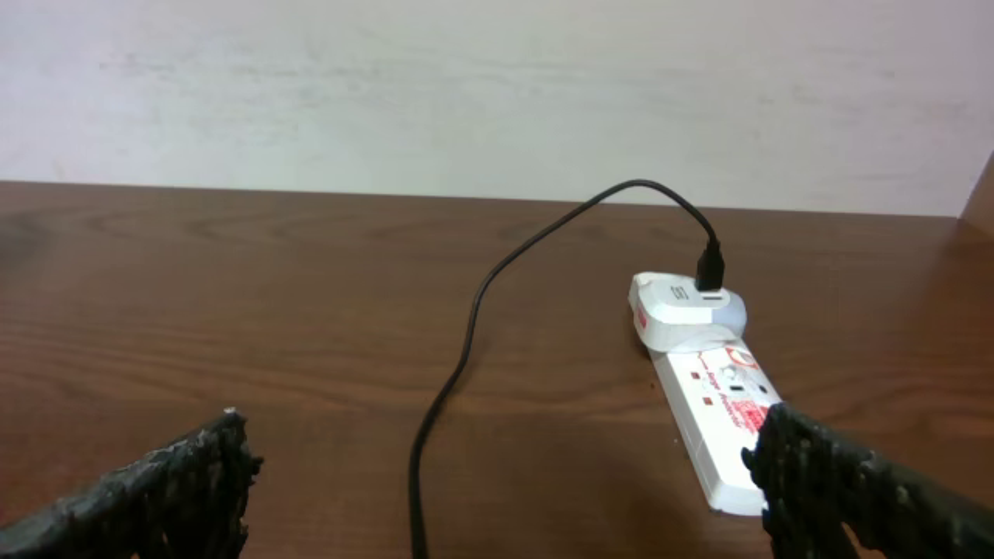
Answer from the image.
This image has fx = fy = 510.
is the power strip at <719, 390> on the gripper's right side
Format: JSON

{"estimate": true}

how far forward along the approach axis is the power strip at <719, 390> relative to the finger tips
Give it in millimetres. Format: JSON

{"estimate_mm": 176}

